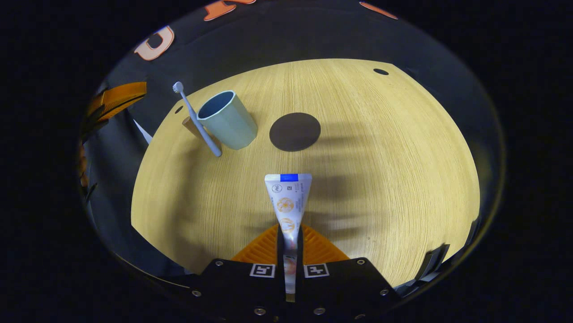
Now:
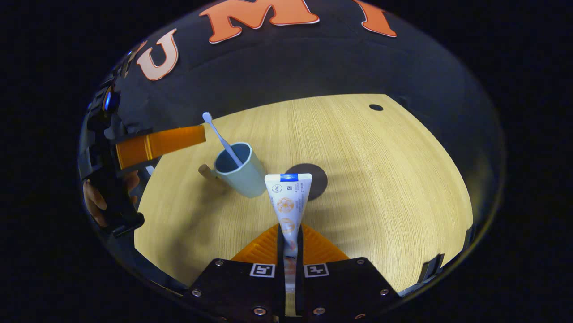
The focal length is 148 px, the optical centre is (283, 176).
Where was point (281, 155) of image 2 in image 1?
[273, 106]
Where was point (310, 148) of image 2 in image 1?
[305, 99]
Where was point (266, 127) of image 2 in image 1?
[260, 85]
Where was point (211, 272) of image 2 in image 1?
on the gripper
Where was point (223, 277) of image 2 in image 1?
on the gripper
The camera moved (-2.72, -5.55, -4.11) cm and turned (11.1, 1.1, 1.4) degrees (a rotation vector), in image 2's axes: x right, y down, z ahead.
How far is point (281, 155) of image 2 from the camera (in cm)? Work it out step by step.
Match in image 1: (273, 106)
Lens distortion: too large to triangulate
Estimated depth: about 37.7 cm
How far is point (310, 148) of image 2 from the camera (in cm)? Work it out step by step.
Match in image 1: (305, 99)
Lens distortion: too large to triangulate
Estimated depth: about 36.9 cm
